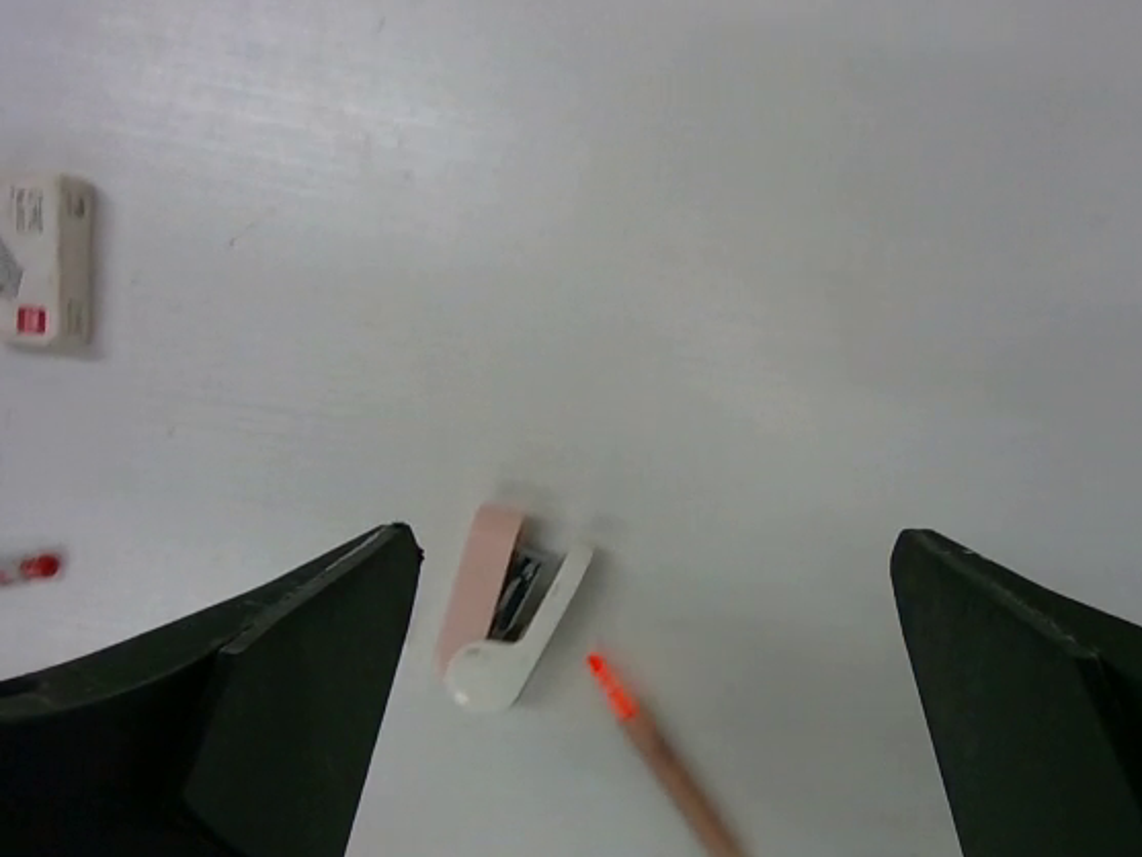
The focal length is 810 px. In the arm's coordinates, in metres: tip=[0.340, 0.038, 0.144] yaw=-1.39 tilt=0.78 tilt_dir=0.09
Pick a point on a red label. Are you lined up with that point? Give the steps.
Red label: pixel (37, 316)
Going straight down, the gripper lands at: (621, 459)
Error right in the image ≈ -0.187 m
Error up in the image ≈ 0.050 m
Image right, in the arm's axes = (cos(yaw), sin(yaw)) = (cos(-1.39), sin(-1.39)) = (0.180, -0.984)
Image up, in the arm's axes = (-sin(yaw), cos(yaw)) = (0.984, 0.180)
Move = error right × image right + error up × image up = -0.187 × (0.180, -0.984) + 0.050 × (0.984, 0.180) = (0.016, 0.193) m
Goal = tip + move = (0.340, 0.038) + (0.016, 0.193) = (0.356, 0.231) m
Length of the move = √(0.016² + 0.193²) = 0.194 m
Lined up (within 0.02 m)? 0.194 ≥ 0.02, so no
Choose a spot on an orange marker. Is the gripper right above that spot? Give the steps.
Orange marker: pixel (667, 767)
Going straight down, the gripper lands at: (621, 459)
Error right in the image ≈ 0.015 m
Error up in the image ≈ -0.112 m
Image right, in the arm's axes = (cos(yaw), sin(yaw)) = (cos(-1.39), sin(-1.39)) = (0.180, -0.984)
Image up, in the arm's axes = (-sin(yaw), cos(yaw)) = (0.984, 0.180)
Move = error right × image right + error up × image up = 0.015 × (0.180, -0.984) + (-0.112) × (0.984, 0.180) = (-0.108, -0.035) m
Goal = tip + move = (0.340, 0.038) + (-0.108, -0.035) = (0.232, 0.003) m
Length of the move = √((-0.108)² + (-0.035)²) = 0.114 m
Lined up (within 0.02 m)? 0.114 ≥ 0.02, so no
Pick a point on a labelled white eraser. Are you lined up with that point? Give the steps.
Labelled white eraser: pixel (48, 210)
Going straight down, the gripper lands at: (621, 459)
Error right in the image ≈ -0.181 m
Error up in the image ≈ 0.083 m
Image right, in the arm's axes = (cos(yaw), sin(yaw)) = (cos(-1.39), sin(-1.39)) = (0.180, -0.984)
Image up, in the arm's axes = (-sin(yaw), cos(yaw)) = (0.984, 0.180)
Move = error right × image right + error up × image up = -0.181 × (0.180, -0.984) + 0.083 × (0.984, 0.180) = (0.049, 0.193) m
Goal = tip + move = (0.340, 0.038) + (0.049, 0.193) = (0.389, 0.231) m
Length of the move = √(0.049² + 0.193²) = 0.199 m
Lined up (within 0.02 m)? 0.199 ≥ 0.02, so no
